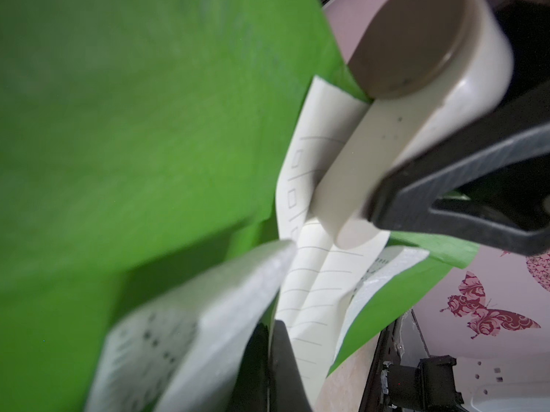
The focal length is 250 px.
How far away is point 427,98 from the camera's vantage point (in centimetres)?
7.0

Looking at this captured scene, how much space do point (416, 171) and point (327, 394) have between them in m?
0.401

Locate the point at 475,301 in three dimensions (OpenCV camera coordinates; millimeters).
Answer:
(552, 247, 711)

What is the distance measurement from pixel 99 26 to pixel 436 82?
0.077 m

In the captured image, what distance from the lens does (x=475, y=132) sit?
0.238ft

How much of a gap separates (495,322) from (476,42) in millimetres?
909

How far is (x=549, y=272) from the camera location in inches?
23.79

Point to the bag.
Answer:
(61, 159)

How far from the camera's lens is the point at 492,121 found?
7.4 cm

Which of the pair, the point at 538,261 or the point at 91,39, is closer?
the point at 91,39

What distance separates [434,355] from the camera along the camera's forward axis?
0.824 metres

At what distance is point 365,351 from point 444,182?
0.517 metres

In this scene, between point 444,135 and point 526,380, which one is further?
point 526,380

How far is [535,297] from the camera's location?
63.6 cm

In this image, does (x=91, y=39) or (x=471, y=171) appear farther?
(x=471, y=171)

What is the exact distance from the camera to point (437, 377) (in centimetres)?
42.8

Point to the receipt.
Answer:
(309, 289)

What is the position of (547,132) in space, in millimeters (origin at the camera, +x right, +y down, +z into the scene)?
(75, -19, 71)

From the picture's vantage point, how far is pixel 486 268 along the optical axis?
667 millimetres
